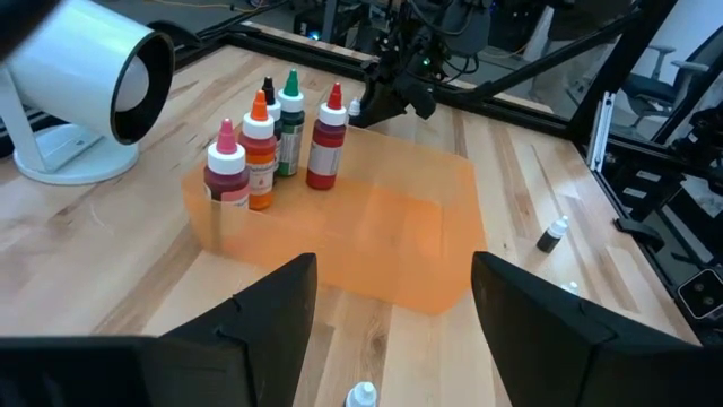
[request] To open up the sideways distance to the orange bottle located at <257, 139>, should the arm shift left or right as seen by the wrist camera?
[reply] right
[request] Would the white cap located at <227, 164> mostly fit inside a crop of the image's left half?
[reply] yes
